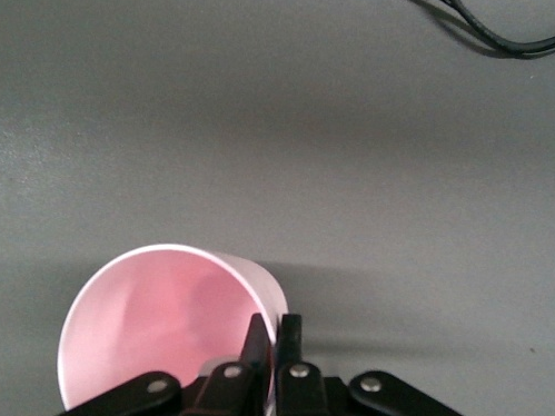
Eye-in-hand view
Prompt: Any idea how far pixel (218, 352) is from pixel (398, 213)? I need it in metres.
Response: 0.119 metres

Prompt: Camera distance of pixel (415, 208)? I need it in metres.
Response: 0.235 metres

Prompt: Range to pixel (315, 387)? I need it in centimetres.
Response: 11.4 centimetres

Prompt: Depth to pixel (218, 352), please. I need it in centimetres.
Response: 21.1 centimetres

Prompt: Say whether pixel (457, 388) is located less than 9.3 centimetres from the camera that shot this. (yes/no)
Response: no

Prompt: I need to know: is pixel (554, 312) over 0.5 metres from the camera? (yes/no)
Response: no

